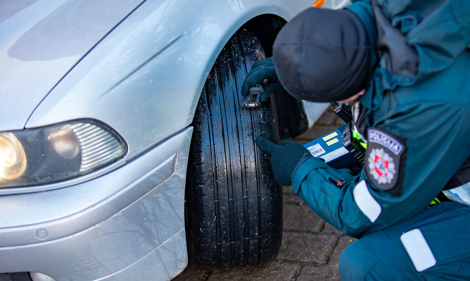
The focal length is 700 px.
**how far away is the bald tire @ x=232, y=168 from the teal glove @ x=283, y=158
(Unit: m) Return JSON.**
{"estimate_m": 0.13}

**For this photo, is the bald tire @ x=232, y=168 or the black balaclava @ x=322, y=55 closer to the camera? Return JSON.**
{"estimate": "black balaclava"}

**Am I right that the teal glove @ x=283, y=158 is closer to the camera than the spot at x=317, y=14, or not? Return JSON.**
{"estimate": false}

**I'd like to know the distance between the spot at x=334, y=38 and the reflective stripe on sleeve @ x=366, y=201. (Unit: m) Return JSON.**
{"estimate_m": 0.36}

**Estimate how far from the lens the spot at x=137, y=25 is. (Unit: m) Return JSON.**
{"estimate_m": 1.53}

